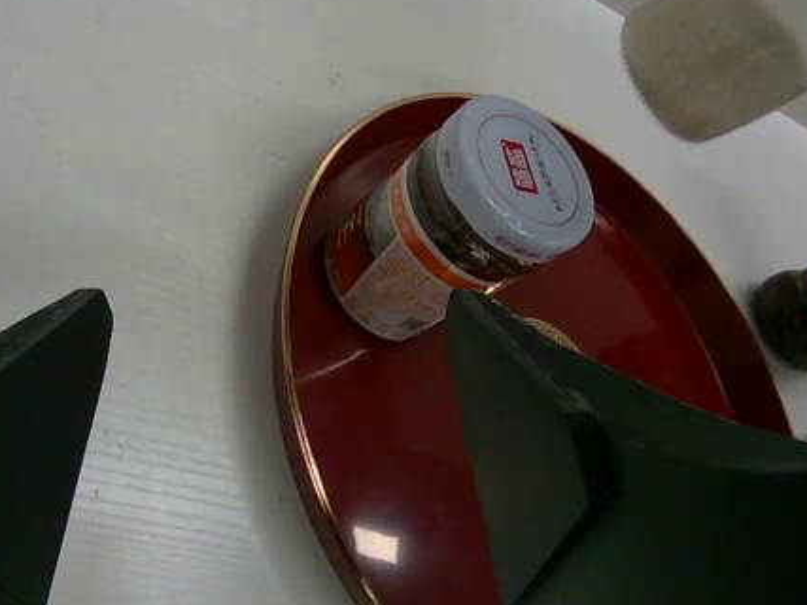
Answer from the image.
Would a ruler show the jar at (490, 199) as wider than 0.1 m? no
